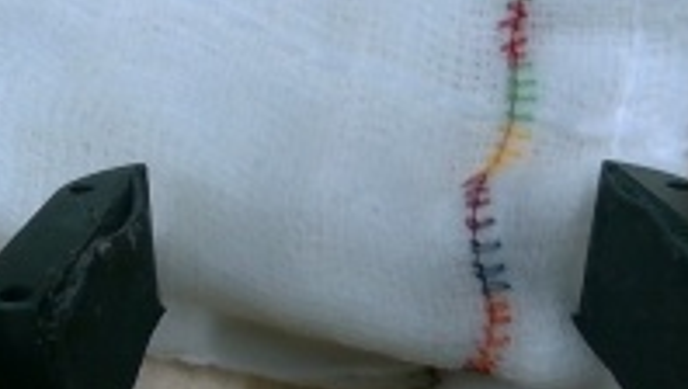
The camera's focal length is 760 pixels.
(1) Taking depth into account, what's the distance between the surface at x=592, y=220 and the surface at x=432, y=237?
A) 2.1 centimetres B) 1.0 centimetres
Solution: A
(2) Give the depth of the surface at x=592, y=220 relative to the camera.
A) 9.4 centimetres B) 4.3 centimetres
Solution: A
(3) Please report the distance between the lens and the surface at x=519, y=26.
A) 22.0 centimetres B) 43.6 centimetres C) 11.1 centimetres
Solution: C
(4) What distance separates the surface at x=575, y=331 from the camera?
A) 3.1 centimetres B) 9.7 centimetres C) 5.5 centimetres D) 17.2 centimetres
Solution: B
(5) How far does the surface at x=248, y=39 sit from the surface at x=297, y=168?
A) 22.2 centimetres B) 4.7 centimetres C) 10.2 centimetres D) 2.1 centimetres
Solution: D
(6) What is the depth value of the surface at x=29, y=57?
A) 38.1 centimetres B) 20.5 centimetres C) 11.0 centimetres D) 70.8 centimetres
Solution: C
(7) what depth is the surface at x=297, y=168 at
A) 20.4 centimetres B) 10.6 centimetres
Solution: B
